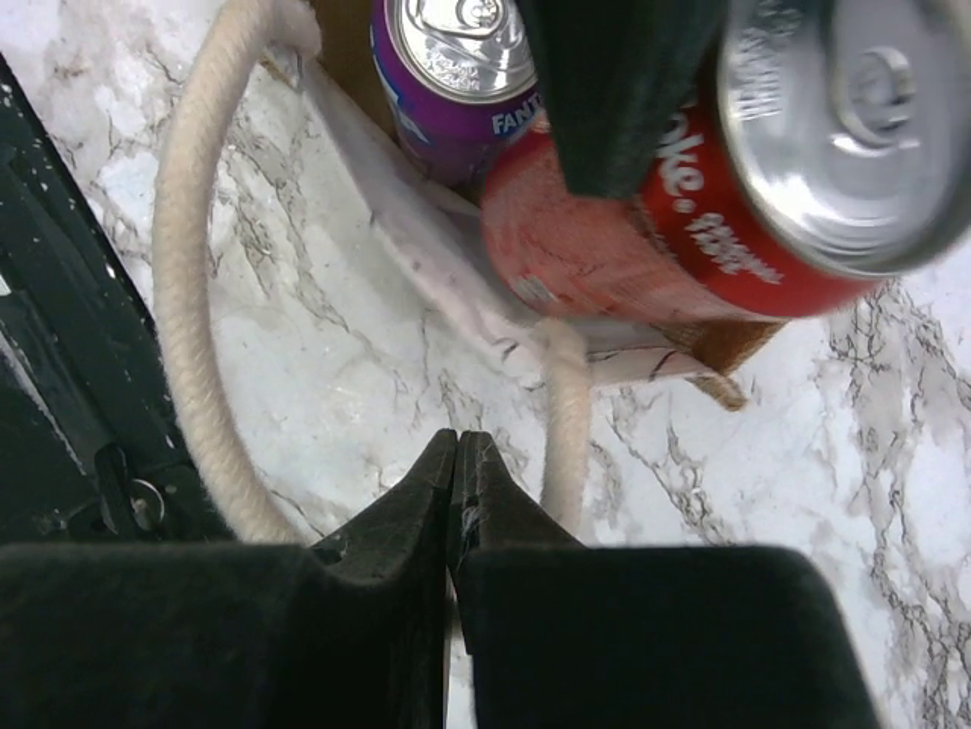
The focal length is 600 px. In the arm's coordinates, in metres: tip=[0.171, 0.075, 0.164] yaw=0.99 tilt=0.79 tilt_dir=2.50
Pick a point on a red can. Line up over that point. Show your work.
Red can: pixel (713, 183)
Spot straight below the gripper: (450, 374)
Gap right in the picture ≈ 0.035 m
Gap up in the picture ≈ 0.051 m
Picture right, in the arm's axes = (cos(yaw), sin(yaw)) = (cos(0.99), sin(0.99)) = (0.549, 0.836)
Picture up, in the arm's axes = (-sin(yaw), cos(yaw)) = (-0.836, 0.549)
Move = gap right * picture right + gap up * picture up = 0.035 * (0.549, 0.836) + 0.051 * (-0.836, 0.549) = (-0.023, 0.057) m
New position = tip + move = (0.171, 0.075) + (-0.023, 0.057) = (0.148, 0.132) m
Length of the move = sqrt((-0.023)^2 + 0.057^2) = 0.061 m
Already lined up (within 0.02 m)? 0.061 >= 0.02, so no
